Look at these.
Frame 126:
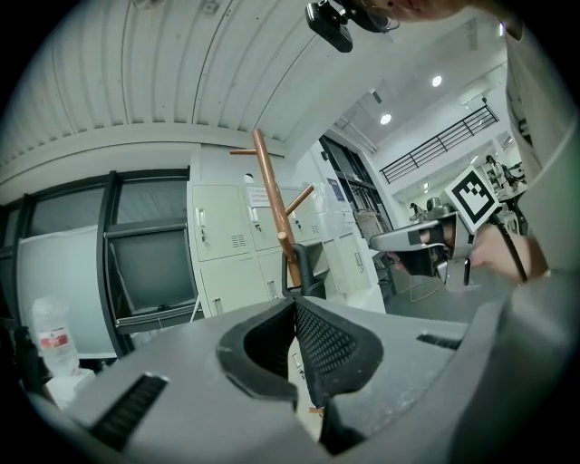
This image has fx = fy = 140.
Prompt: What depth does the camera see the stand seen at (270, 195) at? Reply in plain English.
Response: Estimated at 0.33 m.

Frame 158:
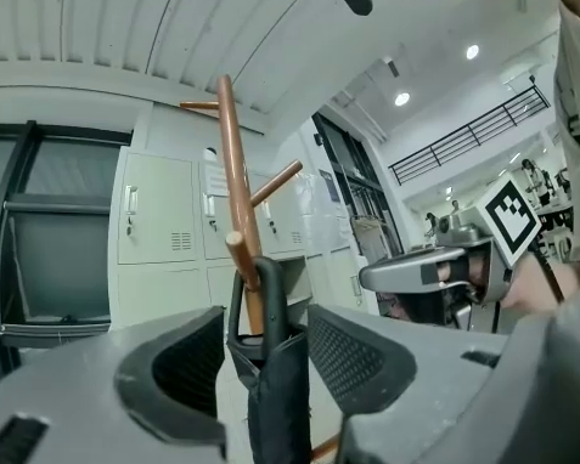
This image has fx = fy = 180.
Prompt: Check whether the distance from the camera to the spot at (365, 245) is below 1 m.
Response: No

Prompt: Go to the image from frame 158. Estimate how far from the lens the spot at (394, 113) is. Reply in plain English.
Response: Roughly 5.32 m from the viewpoint.

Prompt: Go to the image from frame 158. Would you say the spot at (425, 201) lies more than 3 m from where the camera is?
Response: Yes

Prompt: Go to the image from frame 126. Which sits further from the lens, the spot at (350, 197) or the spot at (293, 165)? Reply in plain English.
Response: Farther: the spot at (350, 197)

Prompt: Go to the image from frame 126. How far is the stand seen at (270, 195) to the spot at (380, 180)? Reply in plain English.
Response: About 6.54 m apart.

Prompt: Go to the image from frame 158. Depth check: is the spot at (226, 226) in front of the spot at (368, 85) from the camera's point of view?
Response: Yes

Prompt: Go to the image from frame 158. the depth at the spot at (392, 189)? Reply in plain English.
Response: About 5.49 m from the camera.

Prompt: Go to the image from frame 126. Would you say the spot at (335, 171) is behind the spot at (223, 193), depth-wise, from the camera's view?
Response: Yes

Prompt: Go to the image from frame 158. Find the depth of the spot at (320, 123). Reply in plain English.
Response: The spot at (320, 123) sits about 3.96 m away.

